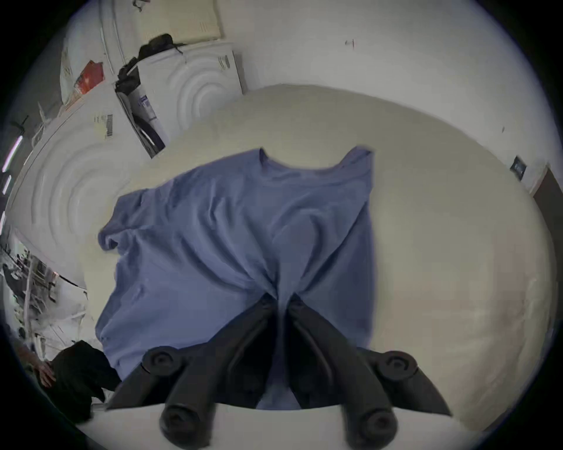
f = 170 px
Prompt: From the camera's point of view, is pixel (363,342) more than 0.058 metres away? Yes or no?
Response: yes

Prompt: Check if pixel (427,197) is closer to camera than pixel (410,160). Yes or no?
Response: yes

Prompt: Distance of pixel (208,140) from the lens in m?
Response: roughly 0.357 metres

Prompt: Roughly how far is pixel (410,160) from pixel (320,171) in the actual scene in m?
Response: roughly 0.190 metres

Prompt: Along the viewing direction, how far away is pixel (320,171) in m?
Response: roughly 0.223 metres

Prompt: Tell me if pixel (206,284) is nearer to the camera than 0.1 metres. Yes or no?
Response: no

